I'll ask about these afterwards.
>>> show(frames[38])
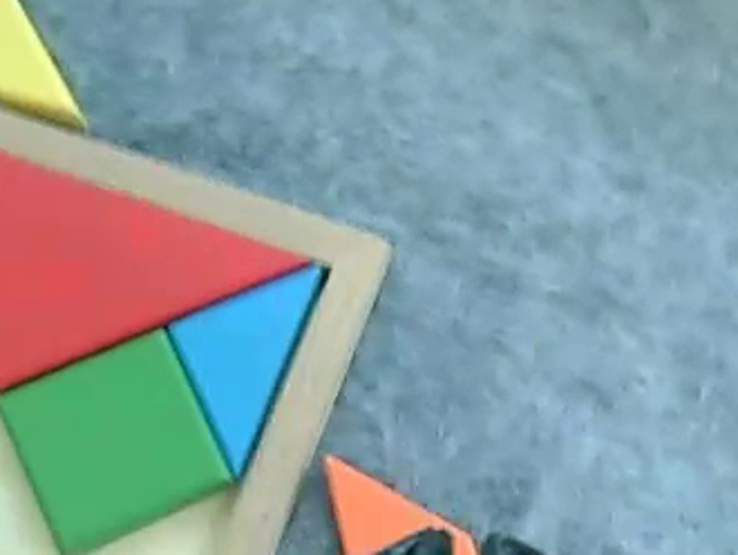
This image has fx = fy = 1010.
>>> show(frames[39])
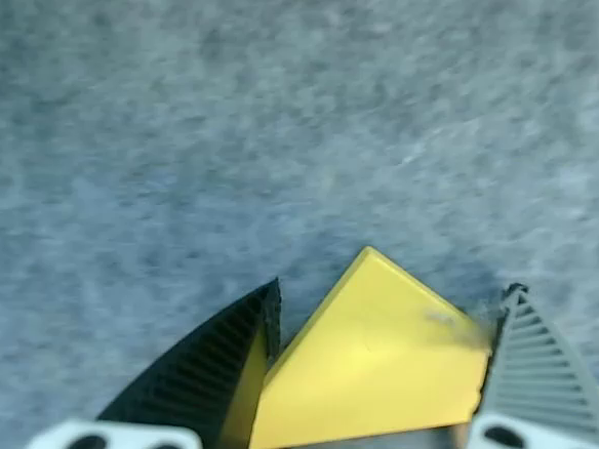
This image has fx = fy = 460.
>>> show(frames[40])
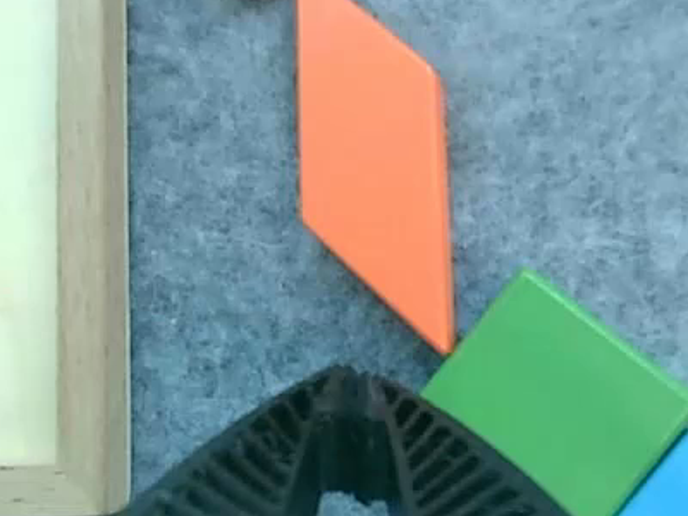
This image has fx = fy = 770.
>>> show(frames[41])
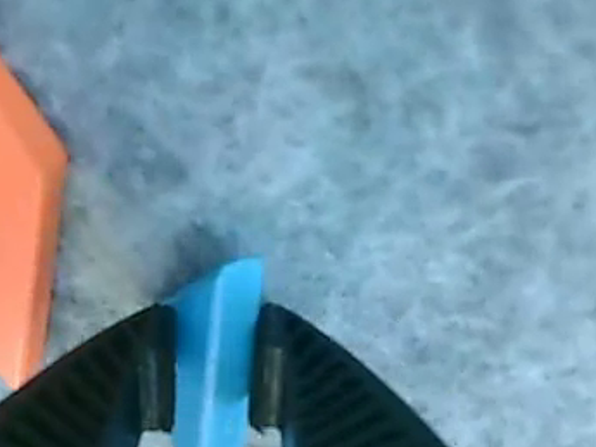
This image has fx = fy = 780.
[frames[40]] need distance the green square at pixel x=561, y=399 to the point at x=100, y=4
It comes to 11.3 centimetres.
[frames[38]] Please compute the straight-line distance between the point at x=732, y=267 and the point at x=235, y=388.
Straight line: 11.6 centimetres.
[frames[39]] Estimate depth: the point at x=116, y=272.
I'd estimate 12.1 centimetres.
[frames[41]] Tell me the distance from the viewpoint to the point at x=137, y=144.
Estimated at 11.5 centimetres.
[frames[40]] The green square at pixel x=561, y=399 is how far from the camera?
Approximately 11.9 centimetres.
